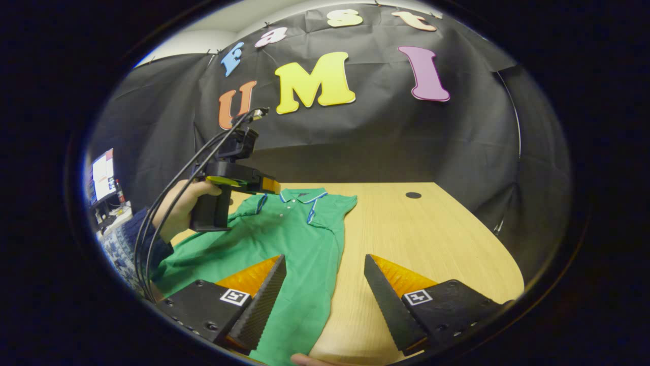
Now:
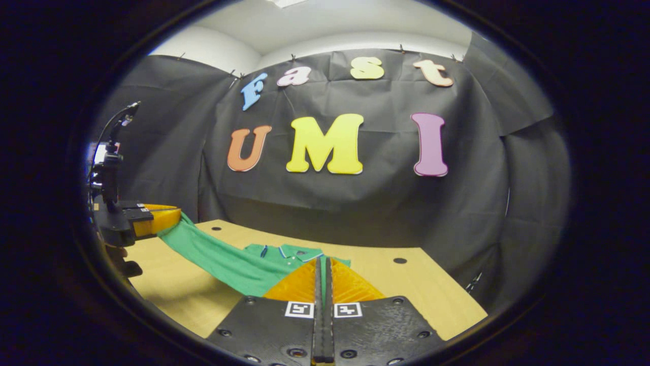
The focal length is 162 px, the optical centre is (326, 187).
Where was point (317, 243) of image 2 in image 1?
[320, 183]
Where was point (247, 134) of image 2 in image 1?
[234, 94]
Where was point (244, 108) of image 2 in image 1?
[227, 74]
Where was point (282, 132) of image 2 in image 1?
[267, 82]
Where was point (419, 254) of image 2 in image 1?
[433, 188]
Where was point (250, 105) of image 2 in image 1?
[231, 70]
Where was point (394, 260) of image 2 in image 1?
[406, 194]
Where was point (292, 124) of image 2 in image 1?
[276, 72]
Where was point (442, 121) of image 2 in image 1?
[432, 53]
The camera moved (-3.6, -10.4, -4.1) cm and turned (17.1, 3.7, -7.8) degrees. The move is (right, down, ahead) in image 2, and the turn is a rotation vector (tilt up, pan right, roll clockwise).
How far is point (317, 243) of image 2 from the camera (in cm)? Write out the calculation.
Same point in image 1: (320, 183)
Lens distortion: too large to triangulate
Depth ≈ 68.3 cm
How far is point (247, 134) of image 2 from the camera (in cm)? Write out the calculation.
Same point in image 1: (234, 94)
Lens distortion: too large to triangulate
Depth ≈ 83.5 cm
